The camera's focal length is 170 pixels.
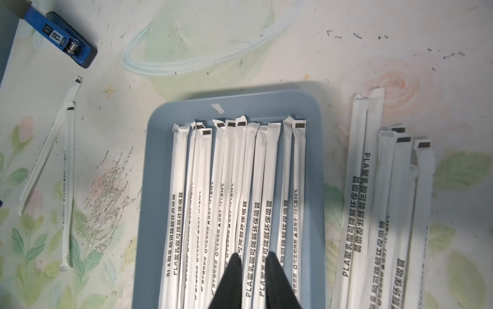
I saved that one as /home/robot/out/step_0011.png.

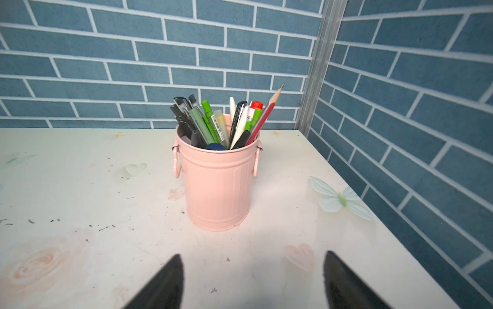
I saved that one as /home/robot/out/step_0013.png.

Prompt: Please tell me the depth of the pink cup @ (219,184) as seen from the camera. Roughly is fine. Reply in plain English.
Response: 188 millimeters.

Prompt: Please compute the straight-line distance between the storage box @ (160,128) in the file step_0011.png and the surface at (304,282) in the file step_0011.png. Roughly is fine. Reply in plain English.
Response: Estimated: 227 millimeters.

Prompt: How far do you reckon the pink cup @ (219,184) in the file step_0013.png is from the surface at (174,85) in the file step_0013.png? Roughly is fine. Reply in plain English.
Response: Approximately 334 millimeters.

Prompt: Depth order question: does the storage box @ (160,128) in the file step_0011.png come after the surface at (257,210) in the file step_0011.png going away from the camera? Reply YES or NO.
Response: YES

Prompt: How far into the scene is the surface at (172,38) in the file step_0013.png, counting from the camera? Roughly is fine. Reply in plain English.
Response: Depth: 370 millimeters.

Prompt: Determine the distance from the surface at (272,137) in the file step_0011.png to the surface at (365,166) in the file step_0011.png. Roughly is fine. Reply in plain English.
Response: About 98 millimeters.

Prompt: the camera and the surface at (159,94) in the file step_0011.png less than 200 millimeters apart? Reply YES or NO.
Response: NO

